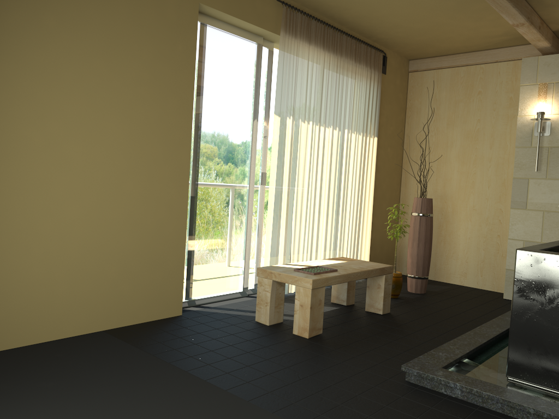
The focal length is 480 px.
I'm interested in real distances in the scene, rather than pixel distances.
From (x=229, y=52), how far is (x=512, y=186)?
3.09 meters

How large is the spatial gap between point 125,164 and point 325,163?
7.07ft

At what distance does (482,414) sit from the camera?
7.46ft

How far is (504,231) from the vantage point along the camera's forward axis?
206 inches

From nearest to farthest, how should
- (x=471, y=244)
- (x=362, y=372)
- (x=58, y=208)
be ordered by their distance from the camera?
(x=362, y=372) < (x=58, y=208) < (x=471, y=244)

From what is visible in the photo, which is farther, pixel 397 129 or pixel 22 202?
pixel 397 129

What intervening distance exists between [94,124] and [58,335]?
1.31m

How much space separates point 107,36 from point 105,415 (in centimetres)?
221

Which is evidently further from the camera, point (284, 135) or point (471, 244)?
point (471, 244)

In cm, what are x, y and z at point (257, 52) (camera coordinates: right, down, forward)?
(-19, -132, 425)

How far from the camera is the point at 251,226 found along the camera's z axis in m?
4.34

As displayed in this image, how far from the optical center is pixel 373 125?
213 inches

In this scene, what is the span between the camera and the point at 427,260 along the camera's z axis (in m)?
4.91

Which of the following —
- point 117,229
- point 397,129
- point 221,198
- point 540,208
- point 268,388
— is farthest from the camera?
point 397,129

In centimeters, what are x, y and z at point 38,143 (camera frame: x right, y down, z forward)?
(-138, -33, 277)

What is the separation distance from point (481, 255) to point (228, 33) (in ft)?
11.8

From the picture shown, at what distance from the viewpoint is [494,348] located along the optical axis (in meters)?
3.23

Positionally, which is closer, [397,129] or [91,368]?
[91,368]

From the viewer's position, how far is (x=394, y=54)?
571 centimetres

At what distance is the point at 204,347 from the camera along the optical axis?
2945mm

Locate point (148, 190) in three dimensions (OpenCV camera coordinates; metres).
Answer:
(-0.90, -0.08, 3.33)

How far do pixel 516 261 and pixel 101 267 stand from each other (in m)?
2.47

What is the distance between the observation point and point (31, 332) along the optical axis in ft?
9.23
